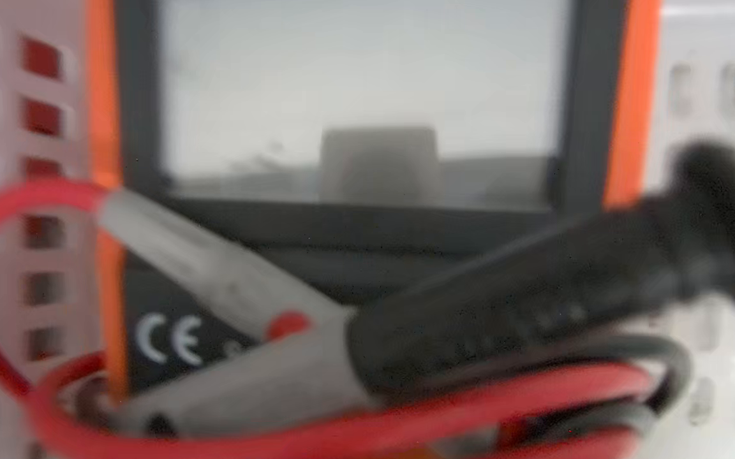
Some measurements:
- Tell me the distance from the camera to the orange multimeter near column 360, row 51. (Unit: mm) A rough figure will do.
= 63
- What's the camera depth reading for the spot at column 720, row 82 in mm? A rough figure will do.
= 95
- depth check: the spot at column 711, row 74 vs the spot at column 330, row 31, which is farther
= spot at column 711, row 74
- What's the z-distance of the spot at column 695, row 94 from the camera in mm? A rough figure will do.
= 96
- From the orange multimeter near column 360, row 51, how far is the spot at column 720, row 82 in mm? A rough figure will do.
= 80
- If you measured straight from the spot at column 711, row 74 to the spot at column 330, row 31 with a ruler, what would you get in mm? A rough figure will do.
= 83
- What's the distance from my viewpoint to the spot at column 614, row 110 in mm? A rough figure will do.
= 58
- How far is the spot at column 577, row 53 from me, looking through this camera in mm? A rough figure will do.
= 59
